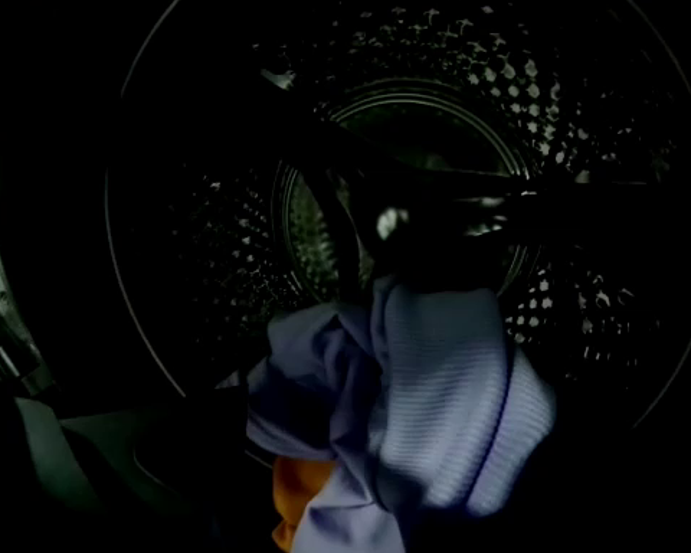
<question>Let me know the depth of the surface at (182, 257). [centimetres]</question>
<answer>27.7 centimetres</answer>
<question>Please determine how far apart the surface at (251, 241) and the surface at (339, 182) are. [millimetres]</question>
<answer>209 millimetres</answer>
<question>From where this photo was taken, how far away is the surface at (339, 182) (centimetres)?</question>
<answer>42.2 centimetres</answer>
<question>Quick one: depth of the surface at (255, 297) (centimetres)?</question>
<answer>39.9 centimetres</answer>
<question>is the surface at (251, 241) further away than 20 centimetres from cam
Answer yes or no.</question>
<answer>yes</answer>
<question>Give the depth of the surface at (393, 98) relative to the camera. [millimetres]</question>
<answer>327 millimetres</answer>
